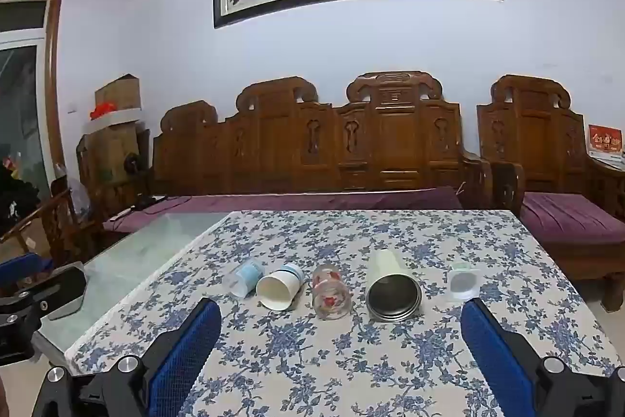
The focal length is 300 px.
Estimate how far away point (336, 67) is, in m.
1.525
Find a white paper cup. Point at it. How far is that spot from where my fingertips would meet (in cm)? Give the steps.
Where the fingertips would meet: at (343, 301), depth ~ 12.9 cm
White paper cup: at (276, 289), depth ~ 50.6 cm
Ahead = object depth - fingertip depth = 50.6 - 12.9 = 37.7 cm
Right of the fingertips ~ -11.4 cm
Down from the fingertips ~ 8.7 cm
Straight-line distance = sqrt(ahead**2 + right**2 + down**2) = sqrt(37.7**2 + (-11.4)**2 + 8.7**2) = 40.3 cm
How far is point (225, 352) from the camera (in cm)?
41.0
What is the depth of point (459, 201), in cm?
131.7
